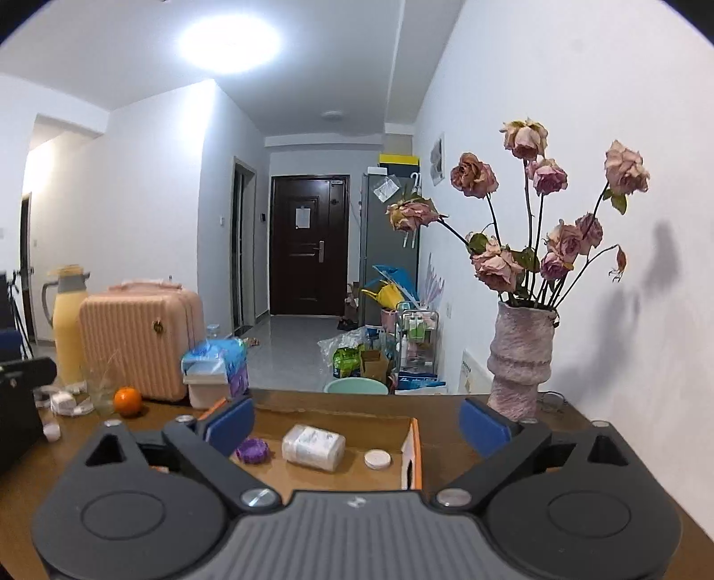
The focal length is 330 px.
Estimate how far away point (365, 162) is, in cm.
448.2
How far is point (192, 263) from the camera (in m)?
2.623
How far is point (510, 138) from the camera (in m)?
0.414
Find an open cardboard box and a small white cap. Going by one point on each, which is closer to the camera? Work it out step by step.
Open cardboard box: at (415, 446), depth: about 42.4 cm
Small white cap: at (377, 458), depth: about 48.9 cm
Depths: 42.4 < 48.9
Answer: open cardboard box
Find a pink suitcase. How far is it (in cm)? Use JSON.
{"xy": [139, 339], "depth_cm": 58.3}
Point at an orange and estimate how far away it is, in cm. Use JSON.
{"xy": [127, 400], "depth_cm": 54.1}
